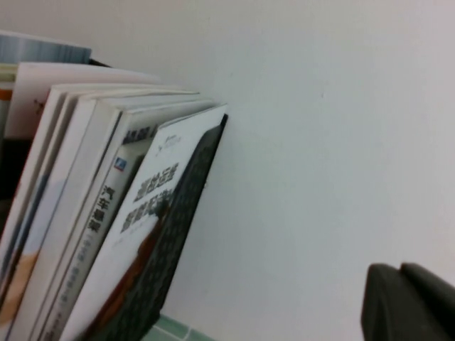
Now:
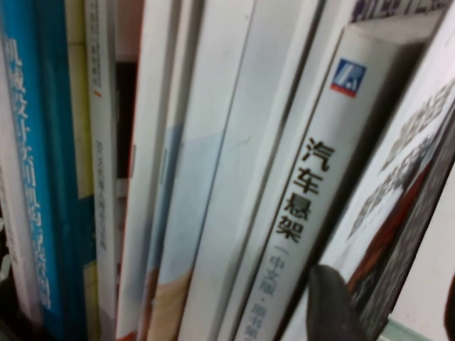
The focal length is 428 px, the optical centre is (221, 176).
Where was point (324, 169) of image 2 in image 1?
[110, 198]
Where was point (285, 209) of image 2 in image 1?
[92, 216]
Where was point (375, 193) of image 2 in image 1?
[134, 212]
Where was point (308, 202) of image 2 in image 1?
[103, 213]
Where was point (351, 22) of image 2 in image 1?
[122, 144]
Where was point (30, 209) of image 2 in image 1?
out of view
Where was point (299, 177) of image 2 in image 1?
[100, 202]
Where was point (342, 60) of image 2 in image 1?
[118, 158]
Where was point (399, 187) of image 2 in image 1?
[153, 214]
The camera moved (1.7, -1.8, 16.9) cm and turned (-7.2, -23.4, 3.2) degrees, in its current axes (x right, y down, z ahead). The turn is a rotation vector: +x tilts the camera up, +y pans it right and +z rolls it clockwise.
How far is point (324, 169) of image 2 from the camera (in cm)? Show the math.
In image 1: (110, 198)
Lens distortion: small
Corrected for the turn = (110, 198) rotated by (7.2, 23.4, -3.2) degrees = (288, 145)
Parallax in x = 288 - 324 = -36 px
Pixels from centre = 288 - 221 = 67 px
Depth = (focal length × move right - pixels from centre × move ahead) / parallax = (428 × 1.7 - 67 × 16.9) / (-36) = (727.6 - 1132.3) / (-36) = -404.7 / (-36) = 11.2 cm
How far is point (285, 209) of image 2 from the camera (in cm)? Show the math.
In image 1: (92, 216)
Lens distortion: small
Corrected for the turn = (92, 216) rotated by (7.2, 23.4, -3.2) degrees = (272, 163)
Parallax in y = 163 - 209 = -46 px
Pixels from centre = 163 - 176 = -13 px
Depth = (focal length × move down - pixels from centre × move ahead) / parallax = (428 × (-1.8) - (-13) × 16.9) / (-46) = (-770.4 - (-219.7)) / (-46) = -550.7 / (-46) = 12.0 cm
